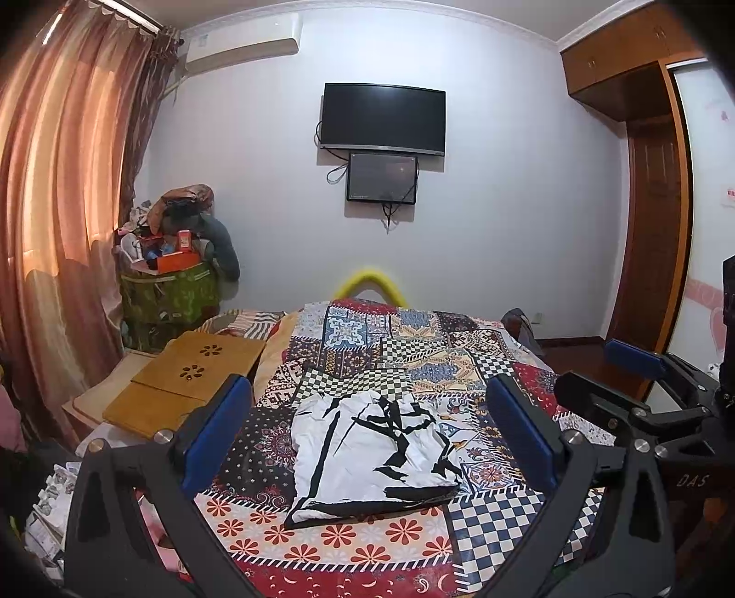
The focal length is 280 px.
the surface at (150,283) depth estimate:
1238 mm
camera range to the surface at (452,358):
705 mm
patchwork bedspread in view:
yes
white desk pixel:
not in frame
